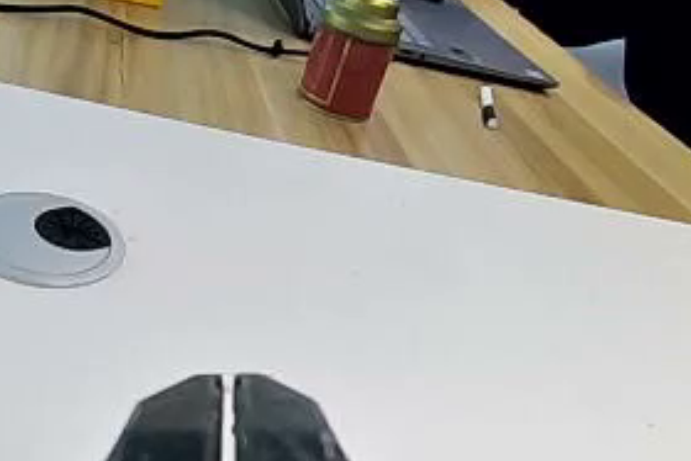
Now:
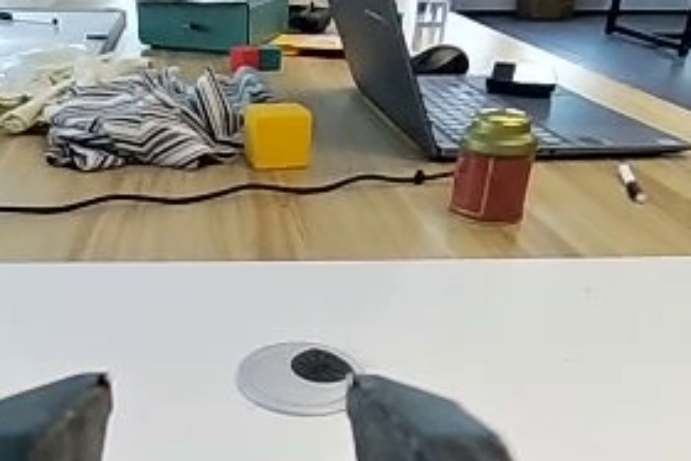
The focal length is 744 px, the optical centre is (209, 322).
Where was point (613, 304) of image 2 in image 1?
[427, 225]
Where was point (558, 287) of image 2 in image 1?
[378, 195]
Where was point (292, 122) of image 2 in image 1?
out of view
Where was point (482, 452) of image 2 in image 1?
on the gripper
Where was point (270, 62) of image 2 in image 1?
out of view
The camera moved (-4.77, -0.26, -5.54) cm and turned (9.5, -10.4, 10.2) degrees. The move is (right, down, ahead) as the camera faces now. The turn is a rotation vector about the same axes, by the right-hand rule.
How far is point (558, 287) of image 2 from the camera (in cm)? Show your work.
In image 1: (378, 195)
Lens distortion: small
With the camera's turn undone = (378, 195) rotated by (-9.5, 10.4, -10.2) degrees = (507, 274)
Shift in x = 507 - 558 = -51 px
Pixels from centre = 507 - 209 = 298 px
Depth = (focal length * move right - pixels from centre * move ahead) / shift = (744 * (-4.77) - 298 * (-5.54)) / (-51) = (-3548.88 - (-1650.92)) / (-51) = -1897.96 / (-51) = 37.2 cm
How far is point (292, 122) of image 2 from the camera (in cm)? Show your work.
In image 1: out of view, so can't triangulate
Depth: about 57.6 cm
